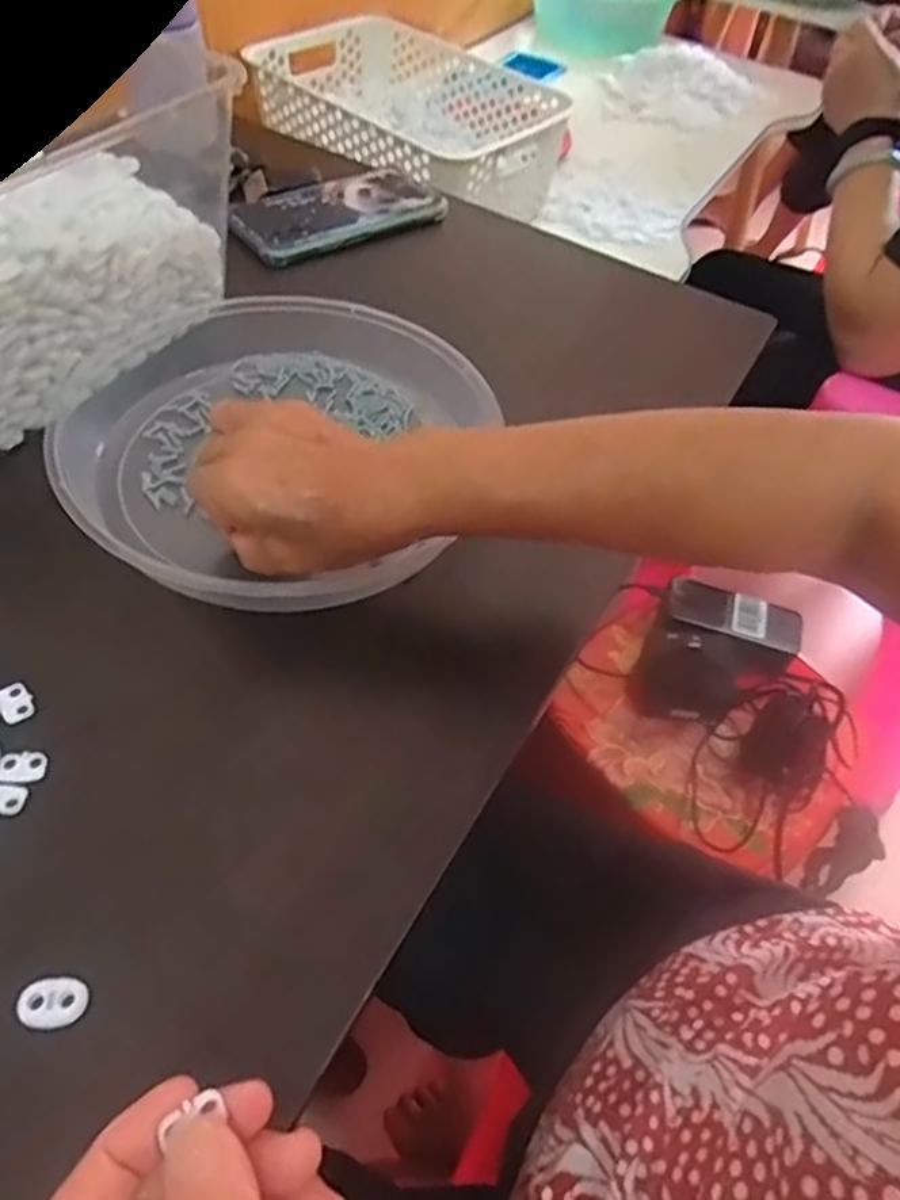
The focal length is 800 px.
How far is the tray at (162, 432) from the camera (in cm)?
44.6
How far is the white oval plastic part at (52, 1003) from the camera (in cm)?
28.1
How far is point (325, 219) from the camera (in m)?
0.623
